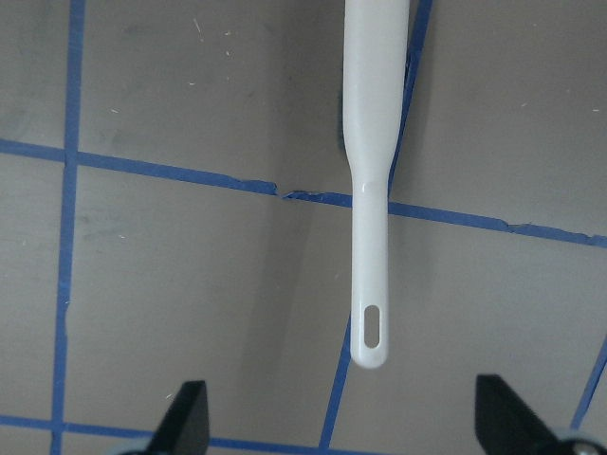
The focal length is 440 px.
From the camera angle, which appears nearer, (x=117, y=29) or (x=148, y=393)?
(x=117, y=29)

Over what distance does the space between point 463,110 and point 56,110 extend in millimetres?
295

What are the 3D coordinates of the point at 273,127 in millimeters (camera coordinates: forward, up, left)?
(325, 75, 23)

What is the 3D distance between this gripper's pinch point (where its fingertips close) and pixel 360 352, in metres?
0.127

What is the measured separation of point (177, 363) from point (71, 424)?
0.112 m

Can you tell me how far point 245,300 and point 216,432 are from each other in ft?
0.432

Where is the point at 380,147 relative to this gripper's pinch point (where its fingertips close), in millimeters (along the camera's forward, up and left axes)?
(120, 110, -36)

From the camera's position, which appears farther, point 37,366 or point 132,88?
point 37,366

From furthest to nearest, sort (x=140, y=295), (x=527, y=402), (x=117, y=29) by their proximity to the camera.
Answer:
(x=527, y=402) > (x=140, y=295) > (x=117, y=29)

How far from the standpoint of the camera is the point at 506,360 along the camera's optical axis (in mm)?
391

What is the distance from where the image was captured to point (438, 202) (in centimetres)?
34.8

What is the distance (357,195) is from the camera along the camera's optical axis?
28.6cm

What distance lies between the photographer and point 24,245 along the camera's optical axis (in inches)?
13.26

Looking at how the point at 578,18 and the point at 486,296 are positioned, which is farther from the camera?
the point at 486,296

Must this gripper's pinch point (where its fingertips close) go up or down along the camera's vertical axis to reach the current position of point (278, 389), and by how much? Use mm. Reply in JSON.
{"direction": "down", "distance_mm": 82}

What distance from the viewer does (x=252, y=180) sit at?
335mm

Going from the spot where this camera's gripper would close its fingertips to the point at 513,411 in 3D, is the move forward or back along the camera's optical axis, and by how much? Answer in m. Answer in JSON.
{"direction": "back", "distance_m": 0.041}

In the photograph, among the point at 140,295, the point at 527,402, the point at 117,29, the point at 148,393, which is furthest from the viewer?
the point at 527,402

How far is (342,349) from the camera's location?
37.9cm

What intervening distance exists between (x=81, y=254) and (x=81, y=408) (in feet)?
0.462

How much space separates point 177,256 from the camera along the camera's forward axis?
34.7 centimetres

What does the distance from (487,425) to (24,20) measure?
0.356 m

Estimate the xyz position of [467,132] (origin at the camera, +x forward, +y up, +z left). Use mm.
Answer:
(333, 74, -123)

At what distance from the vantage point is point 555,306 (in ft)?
1.245

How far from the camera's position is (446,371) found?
390mm

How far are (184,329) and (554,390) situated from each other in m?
0.338

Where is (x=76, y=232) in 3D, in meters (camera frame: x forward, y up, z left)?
(0.337, -0.003, 0.175)
